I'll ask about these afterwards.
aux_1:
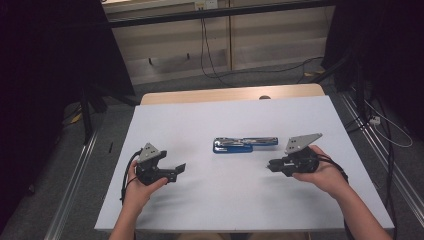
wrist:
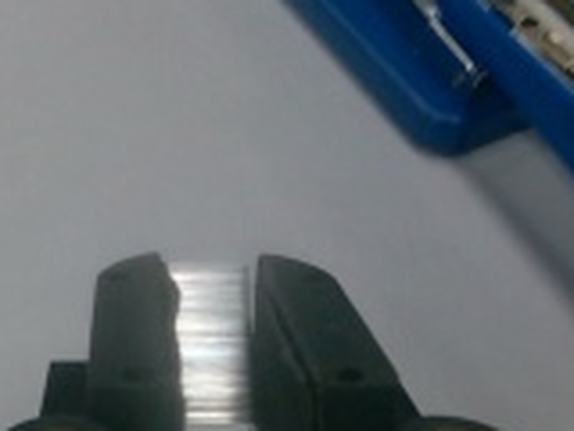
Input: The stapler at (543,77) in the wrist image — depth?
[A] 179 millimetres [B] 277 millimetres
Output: A
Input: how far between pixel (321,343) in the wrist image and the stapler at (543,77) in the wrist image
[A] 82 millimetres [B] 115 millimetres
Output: B
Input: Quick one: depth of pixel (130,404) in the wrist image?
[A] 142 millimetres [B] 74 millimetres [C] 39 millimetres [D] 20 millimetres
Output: B
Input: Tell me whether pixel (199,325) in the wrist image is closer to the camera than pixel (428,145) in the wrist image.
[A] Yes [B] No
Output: A
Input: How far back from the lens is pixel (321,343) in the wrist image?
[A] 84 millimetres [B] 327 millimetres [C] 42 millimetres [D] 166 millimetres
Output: A
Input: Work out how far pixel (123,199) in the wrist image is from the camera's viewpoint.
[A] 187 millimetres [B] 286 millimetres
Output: A
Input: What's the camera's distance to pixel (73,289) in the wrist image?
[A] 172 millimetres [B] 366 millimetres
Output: A
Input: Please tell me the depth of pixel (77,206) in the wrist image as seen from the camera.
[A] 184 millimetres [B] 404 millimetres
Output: A
